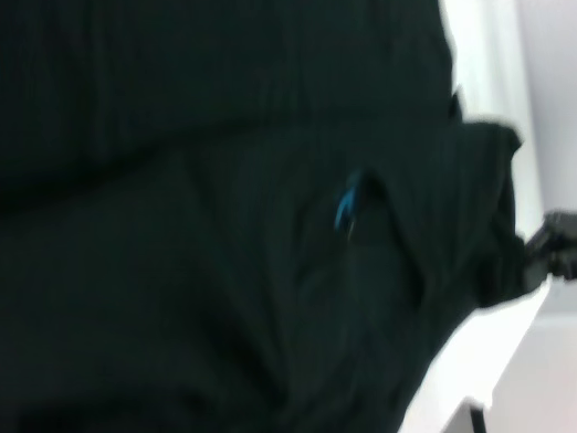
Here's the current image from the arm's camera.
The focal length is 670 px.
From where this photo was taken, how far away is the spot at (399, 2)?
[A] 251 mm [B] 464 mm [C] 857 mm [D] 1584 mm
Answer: [B] 464 mm
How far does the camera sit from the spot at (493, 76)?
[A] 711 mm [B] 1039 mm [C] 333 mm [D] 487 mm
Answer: [A] 711 mm
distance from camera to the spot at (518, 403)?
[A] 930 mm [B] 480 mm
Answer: [A] 930 mm
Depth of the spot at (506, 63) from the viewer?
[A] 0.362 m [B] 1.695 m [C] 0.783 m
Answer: [C] 0.783 m
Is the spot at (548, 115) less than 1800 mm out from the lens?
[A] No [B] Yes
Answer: [B] Yes
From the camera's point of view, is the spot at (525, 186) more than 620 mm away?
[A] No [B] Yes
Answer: [B] Yes
